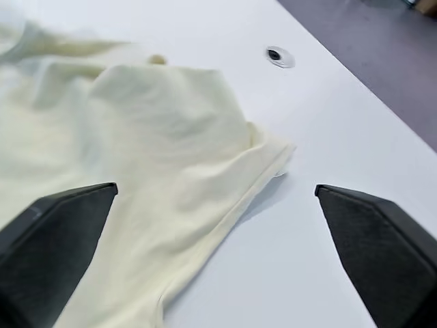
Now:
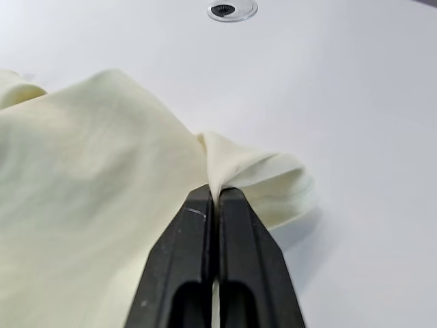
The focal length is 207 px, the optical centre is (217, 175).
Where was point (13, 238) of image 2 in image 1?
[145, 132]
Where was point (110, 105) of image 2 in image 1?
[209, 86]
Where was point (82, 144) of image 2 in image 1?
[190, 100]
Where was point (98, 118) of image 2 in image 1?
[201, 90]
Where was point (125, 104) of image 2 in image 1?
[217, 89]
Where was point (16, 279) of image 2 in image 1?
[146, 152]
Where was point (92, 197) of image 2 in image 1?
[192, 129]
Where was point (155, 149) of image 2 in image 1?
[229, 118]
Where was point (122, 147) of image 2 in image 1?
[212, 110]
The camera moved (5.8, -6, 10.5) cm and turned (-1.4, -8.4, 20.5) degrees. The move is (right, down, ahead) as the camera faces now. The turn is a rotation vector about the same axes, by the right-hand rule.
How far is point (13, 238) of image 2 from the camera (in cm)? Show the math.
In image 1: (145, 132)
Lens distortion: small
With the camera's turn undone = (145, 132) rotated by (1.4, 8.4, -20.5) degrees = (166, 150)
Disparity in x = 166 - 13 = 153 px
Pixels from centre = 166 - 217 = -51 px
Depth = (focal length * move right - pixels from centre * move ahead) / disparity = (207 * 5.8 - (-51) * 10.5) / 153 = (1200.6 - (-535.5)) / 153 = 1736.1 / 153 = 11.3 cm
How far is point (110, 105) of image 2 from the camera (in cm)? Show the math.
In image 1: (209, 86)
Lens distortion: small
With the camera's turn undone = (209, 86) rotated by (1.4, 8.4, -20.5) degrees = (207, 84)
Disparity in x = 207 - 110 = 97 px
Pixels from centre = 207 - 217 = -10 px
Depth = (focal length * move right - pixels from centre * move ahead) / disparity = (207 * 5.8 - (-10) * 10.5) / 97 = (1200.6 - (-105)) / 97 = 1305.6 / 97 = 13.5 cm
